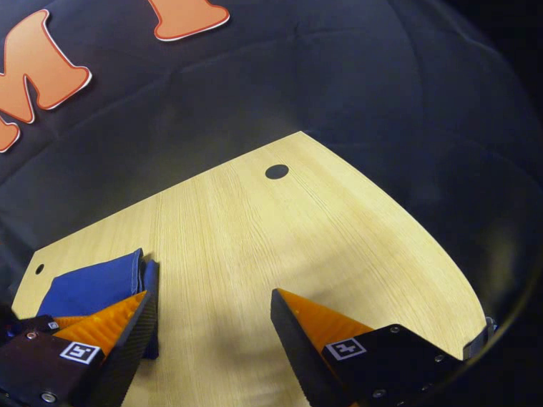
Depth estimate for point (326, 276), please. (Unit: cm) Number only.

29.9

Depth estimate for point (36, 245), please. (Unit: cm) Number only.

53.1

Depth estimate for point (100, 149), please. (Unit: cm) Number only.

42.4

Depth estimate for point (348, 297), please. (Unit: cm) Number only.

26.6

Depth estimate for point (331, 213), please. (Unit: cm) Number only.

37.9

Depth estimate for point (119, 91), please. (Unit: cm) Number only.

35.0

